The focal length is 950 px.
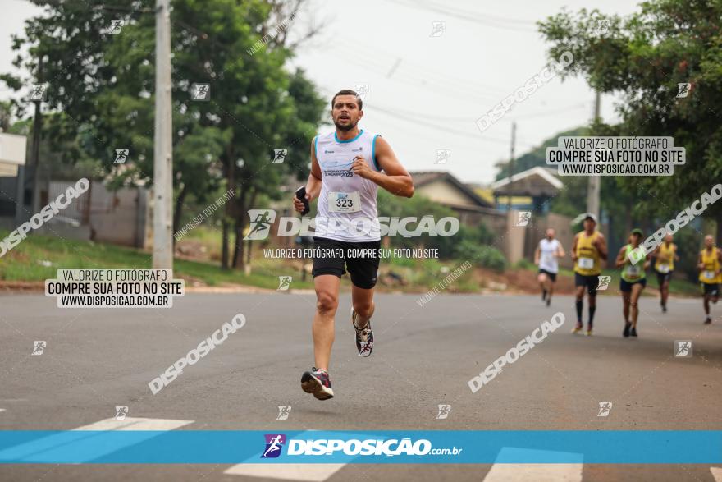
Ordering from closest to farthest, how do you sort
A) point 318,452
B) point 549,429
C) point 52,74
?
point 318,452
point 549,429
point 52,74

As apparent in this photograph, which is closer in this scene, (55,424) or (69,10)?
(55,424)

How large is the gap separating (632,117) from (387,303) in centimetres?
958

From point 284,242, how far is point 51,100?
45.4 feet

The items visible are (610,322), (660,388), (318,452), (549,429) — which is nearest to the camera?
(318,452)

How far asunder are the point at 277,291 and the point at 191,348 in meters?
15.6

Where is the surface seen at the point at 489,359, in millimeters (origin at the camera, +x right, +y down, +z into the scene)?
(1512, 1391, 11133)

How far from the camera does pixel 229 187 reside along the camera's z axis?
30672mm

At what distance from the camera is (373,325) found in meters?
15.5

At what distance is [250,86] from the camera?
2936cm

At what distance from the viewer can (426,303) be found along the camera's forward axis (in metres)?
22.8

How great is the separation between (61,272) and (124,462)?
1657cm

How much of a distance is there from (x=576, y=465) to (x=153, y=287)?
1617cm

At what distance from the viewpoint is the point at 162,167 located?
74.4 feet

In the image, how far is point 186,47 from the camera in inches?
1129

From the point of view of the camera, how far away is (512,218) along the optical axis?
48.3 meters

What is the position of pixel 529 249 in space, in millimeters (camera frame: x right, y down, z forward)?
(9066, 441, 50844)

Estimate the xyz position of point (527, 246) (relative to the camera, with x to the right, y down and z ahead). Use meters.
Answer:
(8.97, 0.31, 50.81)

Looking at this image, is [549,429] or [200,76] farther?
[200,76]

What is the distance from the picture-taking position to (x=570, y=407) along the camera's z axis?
759cm

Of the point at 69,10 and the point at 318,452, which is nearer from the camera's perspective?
the point at 318,452

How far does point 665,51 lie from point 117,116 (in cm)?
1822

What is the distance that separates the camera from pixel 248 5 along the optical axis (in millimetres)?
29203
